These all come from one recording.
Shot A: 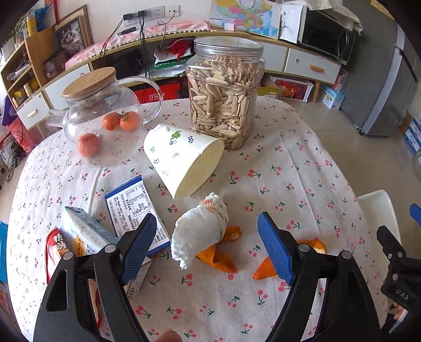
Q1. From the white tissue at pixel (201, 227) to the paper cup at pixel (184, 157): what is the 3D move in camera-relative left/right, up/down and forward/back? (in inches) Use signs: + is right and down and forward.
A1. (-0.7, -2.3, 1.6)

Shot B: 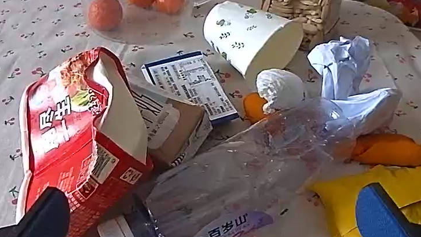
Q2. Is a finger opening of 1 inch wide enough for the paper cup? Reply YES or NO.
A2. NO

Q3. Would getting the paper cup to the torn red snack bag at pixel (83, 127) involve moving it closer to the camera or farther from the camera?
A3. closer

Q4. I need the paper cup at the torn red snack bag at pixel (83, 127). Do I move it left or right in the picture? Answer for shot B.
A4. left

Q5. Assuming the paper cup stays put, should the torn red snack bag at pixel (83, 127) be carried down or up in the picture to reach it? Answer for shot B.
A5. up

